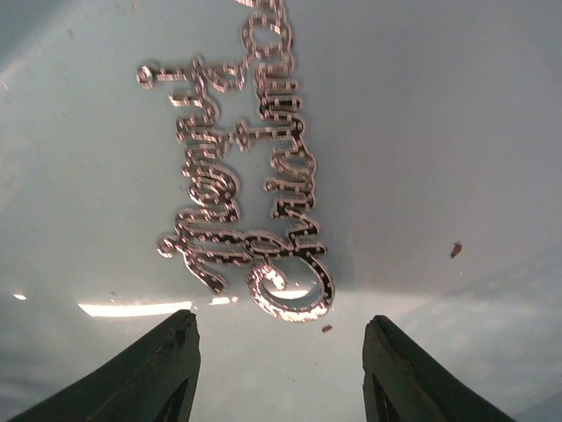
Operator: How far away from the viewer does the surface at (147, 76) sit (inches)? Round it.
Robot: 4in
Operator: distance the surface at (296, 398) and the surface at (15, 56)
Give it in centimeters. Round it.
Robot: 14cm
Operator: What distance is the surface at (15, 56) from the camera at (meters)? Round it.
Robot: 0.09m
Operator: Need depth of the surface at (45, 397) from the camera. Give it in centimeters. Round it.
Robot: 12cm
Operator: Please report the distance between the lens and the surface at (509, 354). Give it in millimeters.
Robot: 119mm
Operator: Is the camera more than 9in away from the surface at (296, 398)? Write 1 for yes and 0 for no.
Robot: 0
